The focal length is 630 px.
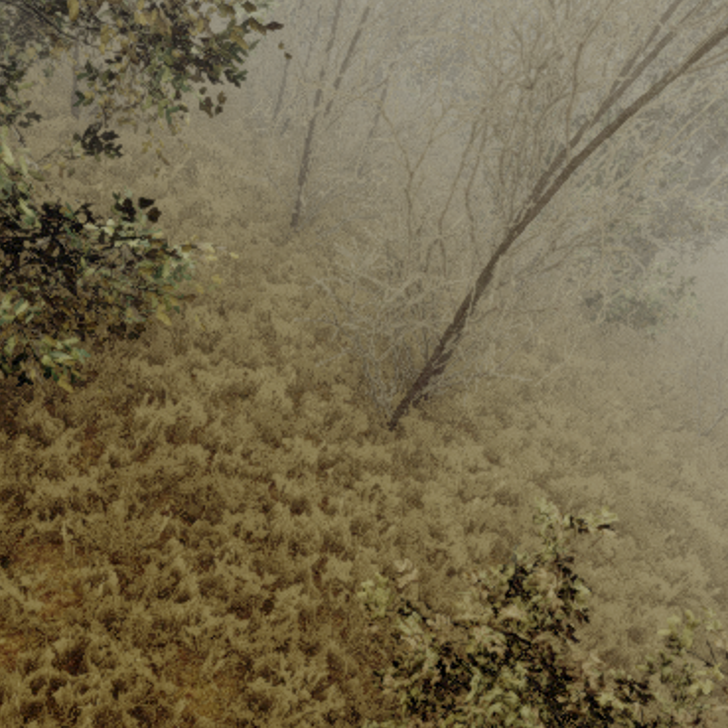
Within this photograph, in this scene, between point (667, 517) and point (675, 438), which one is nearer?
point (667, 517)

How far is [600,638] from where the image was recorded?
775 centimetres

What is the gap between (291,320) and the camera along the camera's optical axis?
10991 mm

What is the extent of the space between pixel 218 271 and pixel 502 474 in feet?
20.7

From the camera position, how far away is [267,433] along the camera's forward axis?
832 cm

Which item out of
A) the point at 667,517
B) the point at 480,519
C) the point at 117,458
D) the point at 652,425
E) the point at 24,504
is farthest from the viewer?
the point at 652,425

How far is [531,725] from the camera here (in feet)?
10.2

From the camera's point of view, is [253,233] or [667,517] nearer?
[667,517]

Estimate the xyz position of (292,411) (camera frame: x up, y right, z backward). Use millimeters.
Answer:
(-720, -1009, -9098)

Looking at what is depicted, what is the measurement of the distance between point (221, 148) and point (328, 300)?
6221 mm

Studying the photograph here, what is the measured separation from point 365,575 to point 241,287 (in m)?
6.22

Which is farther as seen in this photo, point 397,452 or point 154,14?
point 397,452

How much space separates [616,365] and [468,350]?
21.7 feet

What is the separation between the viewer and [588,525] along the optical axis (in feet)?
11.7

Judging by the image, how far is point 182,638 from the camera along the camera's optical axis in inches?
225

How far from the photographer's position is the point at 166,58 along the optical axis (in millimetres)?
6389

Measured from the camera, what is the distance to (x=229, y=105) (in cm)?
1910

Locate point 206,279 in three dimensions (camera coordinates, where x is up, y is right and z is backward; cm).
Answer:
(127, -244, -1006)

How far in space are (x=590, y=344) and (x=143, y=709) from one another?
12.2m

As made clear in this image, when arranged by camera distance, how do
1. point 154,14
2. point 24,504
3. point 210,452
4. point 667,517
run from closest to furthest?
point 154,14 → point 24,504 → point 210,452 → point 667,517

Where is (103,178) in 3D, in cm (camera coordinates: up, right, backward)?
(315, -448, -1134)

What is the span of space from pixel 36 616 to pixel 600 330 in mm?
14569

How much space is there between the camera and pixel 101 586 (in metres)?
5.57
